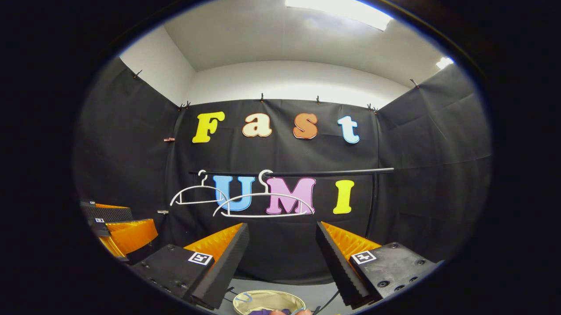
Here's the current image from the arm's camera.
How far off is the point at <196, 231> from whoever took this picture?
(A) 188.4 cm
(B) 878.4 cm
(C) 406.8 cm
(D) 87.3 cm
(D) 87.3 cm
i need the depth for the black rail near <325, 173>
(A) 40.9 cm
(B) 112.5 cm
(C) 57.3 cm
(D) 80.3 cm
(A) 40.9 cm
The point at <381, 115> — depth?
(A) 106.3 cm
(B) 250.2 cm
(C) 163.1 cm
(A) 106.3 cm
